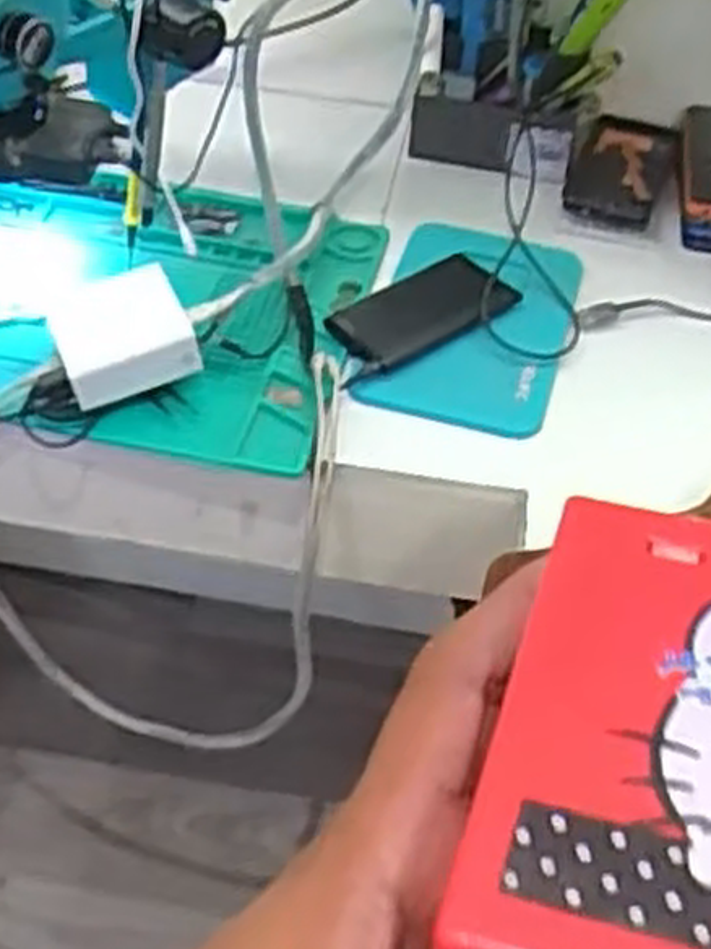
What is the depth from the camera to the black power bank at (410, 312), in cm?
96.4
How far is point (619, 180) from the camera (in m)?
1.105
